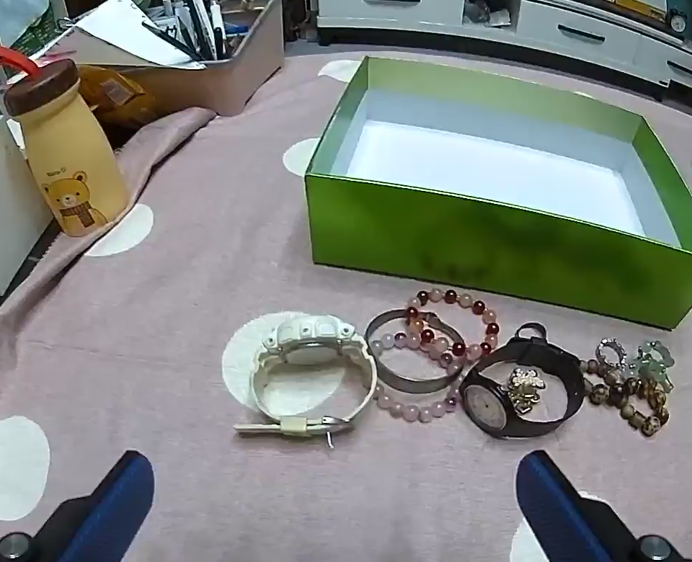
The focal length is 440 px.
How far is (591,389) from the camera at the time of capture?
0.23 m

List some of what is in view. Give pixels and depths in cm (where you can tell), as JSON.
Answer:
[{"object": "yellow bottle", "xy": [68, 152], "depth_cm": 27.8}, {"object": "pink cloth", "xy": [332, 554], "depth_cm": 17.9}, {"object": "small gold charm", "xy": [523, 386], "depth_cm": 22.6}, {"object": "white watch", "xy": [303, 375], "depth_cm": 24.4}, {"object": "brown bead bracelet", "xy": [628, 392]}, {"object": "metal bangle", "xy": [416, 353]}]

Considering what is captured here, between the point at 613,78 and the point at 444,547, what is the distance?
2.22 m

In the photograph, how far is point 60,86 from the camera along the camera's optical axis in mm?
246

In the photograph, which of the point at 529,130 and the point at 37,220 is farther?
the point at 529,130

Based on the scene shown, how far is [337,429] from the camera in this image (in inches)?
8.58

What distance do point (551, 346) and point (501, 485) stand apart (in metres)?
0.09

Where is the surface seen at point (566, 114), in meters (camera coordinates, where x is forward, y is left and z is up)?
(0.365, -0.208, 0.163)

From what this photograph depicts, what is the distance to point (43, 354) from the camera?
0.814 ft

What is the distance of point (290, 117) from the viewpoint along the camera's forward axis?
1.435 feet

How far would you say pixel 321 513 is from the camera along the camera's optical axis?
0.19 m

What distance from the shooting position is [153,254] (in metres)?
0.31

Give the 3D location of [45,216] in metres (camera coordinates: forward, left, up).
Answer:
(0.334, 0.272, 0.066)

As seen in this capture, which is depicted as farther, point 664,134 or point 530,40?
point 530,40

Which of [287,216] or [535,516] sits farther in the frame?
[287,216]

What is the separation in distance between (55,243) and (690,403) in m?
0.51

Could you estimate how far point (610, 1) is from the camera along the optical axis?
1.53 metres

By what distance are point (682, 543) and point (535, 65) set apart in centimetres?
203.1
